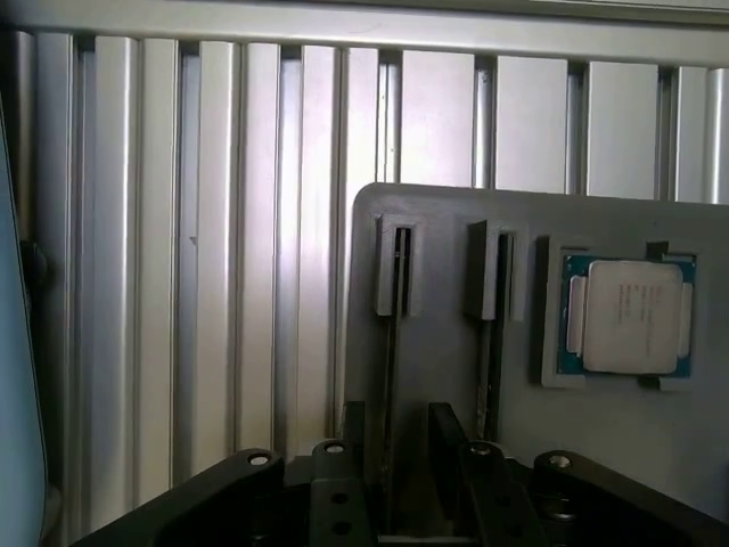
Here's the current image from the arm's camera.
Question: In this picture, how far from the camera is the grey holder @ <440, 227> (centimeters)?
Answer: 17.7 centimeters.

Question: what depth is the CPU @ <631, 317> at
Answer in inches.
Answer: 6.6 inches.

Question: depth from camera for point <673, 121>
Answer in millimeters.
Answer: 191 millimeters.

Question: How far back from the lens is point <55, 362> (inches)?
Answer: 6.9 inches.

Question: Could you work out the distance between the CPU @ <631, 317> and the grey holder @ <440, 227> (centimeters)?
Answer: 7.9 centimeters.

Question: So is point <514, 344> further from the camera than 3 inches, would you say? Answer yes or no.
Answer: Yes.

